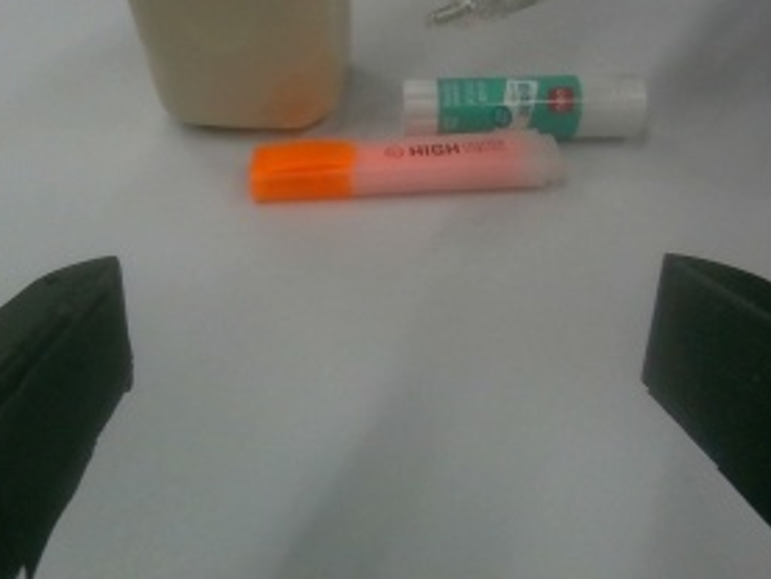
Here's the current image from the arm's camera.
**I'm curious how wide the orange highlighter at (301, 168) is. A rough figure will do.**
Around 2 centimeters, I'd say.

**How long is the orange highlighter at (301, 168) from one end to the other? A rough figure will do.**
12 centimeters.

